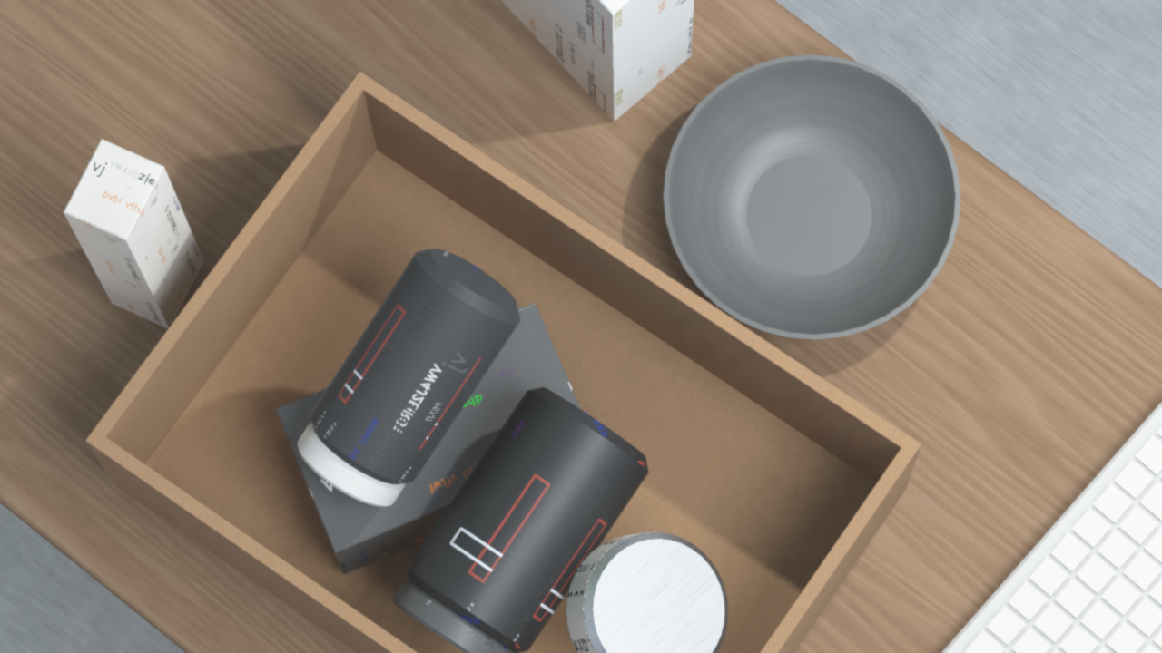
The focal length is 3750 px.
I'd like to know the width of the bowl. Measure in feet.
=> 0.6 ft
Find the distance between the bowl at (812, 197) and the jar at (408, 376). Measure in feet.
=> 1.0 ft
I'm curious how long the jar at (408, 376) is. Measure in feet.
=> 0.5 ft
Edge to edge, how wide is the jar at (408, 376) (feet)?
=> 0.2 ft
